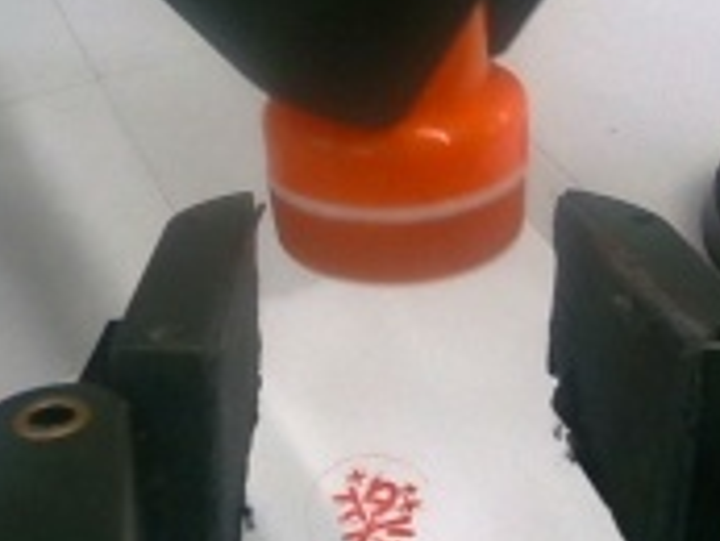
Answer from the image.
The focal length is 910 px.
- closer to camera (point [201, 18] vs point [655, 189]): Point [201, 18]
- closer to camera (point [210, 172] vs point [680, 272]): Point [680, 272]
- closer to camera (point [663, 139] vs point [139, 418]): Point [139, 418]
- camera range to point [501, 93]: 8.2 centimetres
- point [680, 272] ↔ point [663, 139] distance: 16.7 centimetres
